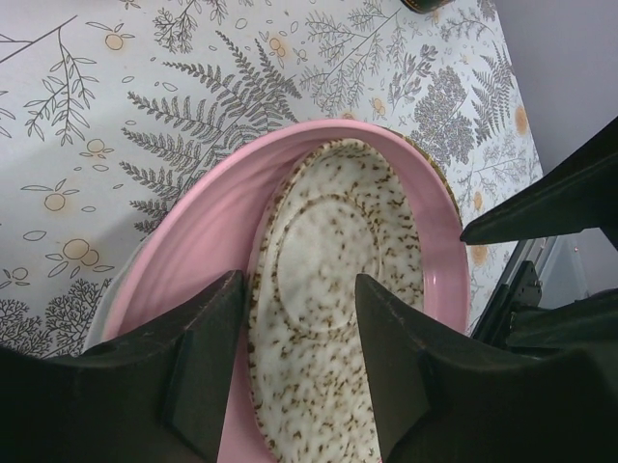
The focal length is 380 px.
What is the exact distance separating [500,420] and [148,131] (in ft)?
0.68

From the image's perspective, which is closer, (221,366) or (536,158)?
(221,366)

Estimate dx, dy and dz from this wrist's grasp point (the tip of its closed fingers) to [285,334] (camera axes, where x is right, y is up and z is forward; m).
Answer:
(-0.005, -0.024, 0.010)

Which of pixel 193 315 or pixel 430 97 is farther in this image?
pixel 430 97

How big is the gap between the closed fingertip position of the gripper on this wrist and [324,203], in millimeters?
39

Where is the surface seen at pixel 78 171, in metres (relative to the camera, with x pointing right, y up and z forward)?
(-0.109, 0.031, 0.183)

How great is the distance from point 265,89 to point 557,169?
17.7cm

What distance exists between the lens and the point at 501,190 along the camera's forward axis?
480 mm

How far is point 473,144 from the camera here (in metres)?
0.43

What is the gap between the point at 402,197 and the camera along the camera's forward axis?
185mm

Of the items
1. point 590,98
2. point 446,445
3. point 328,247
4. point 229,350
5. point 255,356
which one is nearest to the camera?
point 446,445

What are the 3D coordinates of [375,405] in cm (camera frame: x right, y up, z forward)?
(2.1, -4.9, 10.8)

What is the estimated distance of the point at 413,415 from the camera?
0.07m

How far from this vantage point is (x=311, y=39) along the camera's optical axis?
278mm

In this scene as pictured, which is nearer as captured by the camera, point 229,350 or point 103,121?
point 229,350

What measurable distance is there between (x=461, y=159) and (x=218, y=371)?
387mm

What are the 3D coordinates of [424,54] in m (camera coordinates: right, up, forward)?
(0.122, 0.179, 0.372)

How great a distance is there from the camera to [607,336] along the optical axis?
140 mm

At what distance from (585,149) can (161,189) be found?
0.20 m

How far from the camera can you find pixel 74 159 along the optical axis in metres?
0.18

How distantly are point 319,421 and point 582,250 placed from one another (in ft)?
2.31

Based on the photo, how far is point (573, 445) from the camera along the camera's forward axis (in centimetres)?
3.4

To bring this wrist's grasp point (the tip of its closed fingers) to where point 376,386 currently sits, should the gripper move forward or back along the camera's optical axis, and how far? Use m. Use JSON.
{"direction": "back", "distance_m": 0.044}

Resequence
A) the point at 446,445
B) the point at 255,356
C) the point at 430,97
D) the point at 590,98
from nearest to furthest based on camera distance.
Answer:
the point at 446,445 < the point at 255,356 < the point at 430,97 < the point at 590,98

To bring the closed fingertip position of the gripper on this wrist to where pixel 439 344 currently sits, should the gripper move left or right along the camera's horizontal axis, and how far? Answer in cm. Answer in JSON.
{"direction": "right", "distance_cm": 3.0}

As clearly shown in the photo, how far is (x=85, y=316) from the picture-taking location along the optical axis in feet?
0.60

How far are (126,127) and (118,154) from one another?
15 mm
